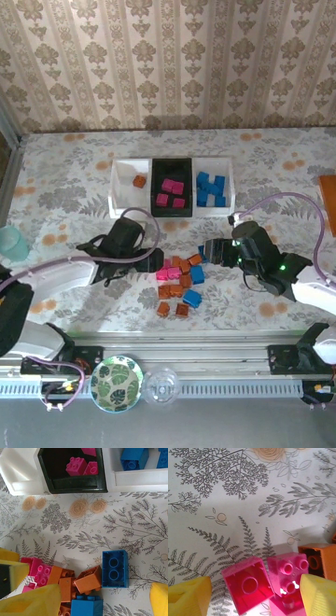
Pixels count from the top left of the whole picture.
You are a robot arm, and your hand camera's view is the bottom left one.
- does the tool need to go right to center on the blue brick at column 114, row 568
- yes
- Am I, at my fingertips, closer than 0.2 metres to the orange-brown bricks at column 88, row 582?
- yes
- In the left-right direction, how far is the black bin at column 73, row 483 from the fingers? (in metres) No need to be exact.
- About 0.05 metres to the left.
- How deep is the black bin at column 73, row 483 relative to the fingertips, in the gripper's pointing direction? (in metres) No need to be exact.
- 0.19 metres from the fingertips.
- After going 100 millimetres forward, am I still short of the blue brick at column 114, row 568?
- no
